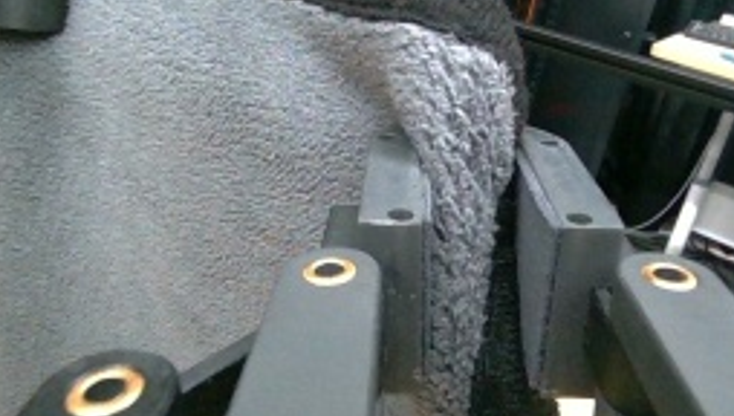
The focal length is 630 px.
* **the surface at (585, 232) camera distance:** 76 millimeters
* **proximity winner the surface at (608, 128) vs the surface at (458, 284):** the surface at (458, 284)
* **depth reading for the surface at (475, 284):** 93 millimeters
